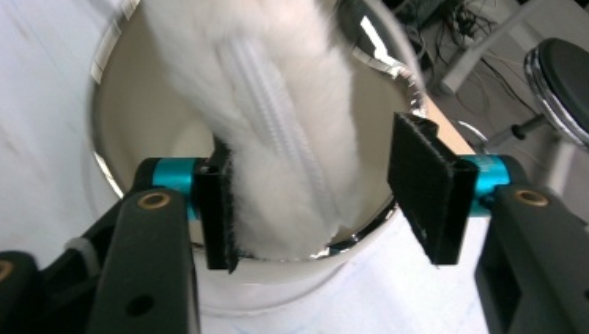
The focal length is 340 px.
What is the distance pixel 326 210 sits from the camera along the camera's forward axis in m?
0.092

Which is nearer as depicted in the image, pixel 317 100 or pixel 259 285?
pixel 317 100

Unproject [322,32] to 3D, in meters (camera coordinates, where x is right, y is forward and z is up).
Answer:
(0.008, 0.094, 0.037)

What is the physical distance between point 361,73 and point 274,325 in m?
0.135

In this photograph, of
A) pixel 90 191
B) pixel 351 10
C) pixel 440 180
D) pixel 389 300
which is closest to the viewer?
pixel 440 180

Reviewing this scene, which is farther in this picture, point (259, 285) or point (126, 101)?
point (259, 285)

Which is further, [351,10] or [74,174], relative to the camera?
[74,174]

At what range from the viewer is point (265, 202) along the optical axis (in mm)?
89

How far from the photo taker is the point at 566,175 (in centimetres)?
138.8

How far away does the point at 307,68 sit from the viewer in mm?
93

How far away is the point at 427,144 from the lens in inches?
3.31

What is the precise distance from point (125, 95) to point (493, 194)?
129 mm

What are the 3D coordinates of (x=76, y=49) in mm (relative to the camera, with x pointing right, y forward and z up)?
(-130, 201, 70)

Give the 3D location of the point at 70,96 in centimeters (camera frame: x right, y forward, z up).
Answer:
(-12.5, 18.9, 3.9)

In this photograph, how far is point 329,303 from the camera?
19.7 cm

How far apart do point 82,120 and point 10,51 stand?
2.22 inches

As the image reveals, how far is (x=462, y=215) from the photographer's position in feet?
0.251

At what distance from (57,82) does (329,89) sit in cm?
17.4

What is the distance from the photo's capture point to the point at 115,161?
0.377 feet

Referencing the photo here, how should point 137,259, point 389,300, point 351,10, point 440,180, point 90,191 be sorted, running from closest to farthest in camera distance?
point 137,259 < point 440,180 < point 351,10 < point 90,191 < point 389,300

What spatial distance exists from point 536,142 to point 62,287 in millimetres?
1853

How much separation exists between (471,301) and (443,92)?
1291 mm

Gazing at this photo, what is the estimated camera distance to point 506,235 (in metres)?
0.066
